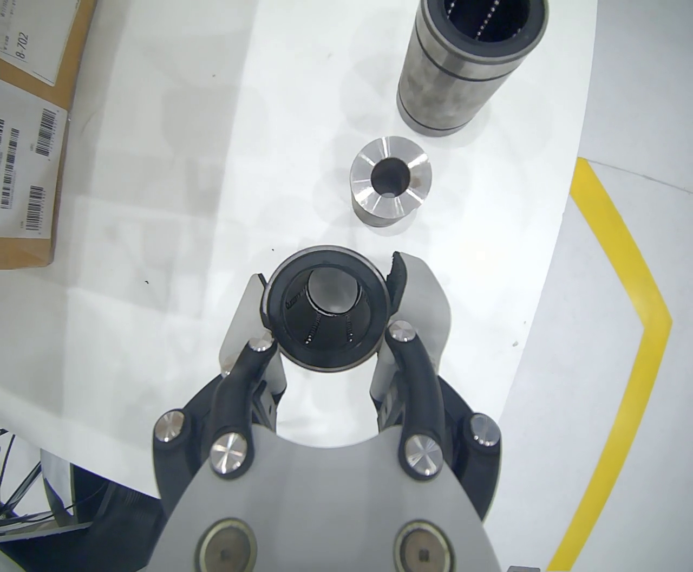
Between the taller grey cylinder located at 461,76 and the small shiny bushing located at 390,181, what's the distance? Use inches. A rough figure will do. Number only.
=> 2
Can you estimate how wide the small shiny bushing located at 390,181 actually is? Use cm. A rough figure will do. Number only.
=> 4
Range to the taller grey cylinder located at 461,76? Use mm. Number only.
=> 103
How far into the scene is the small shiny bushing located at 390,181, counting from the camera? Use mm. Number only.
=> 123
